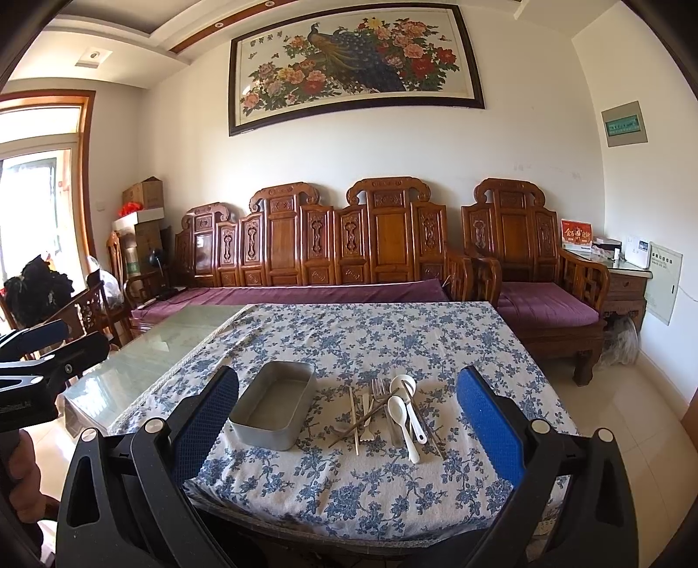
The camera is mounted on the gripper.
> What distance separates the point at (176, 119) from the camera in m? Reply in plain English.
The point at (176, 119) sits about 1.66 metres away.
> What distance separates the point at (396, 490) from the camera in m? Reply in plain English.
The point at (396, 490) sits about 0.32 metres away.
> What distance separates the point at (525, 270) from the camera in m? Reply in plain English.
The point at (525, 270) sits about 1.44 metres away.
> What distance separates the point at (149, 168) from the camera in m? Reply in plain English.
The point at (149, 168) sits about 1.86 metres away.
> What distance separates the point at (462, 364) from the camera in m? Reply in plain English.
The point at (462, 364) sits about 0.60 metres away.
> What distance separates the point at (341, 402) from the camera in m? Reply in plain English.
The point at (341, 402) sits about 0.53 metres away.
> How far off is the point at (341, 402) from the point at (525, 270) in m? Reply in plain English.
That's roughly 1.51 metres.
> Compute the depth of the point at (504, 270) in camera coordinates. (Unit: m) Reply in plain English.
1.47 metres.
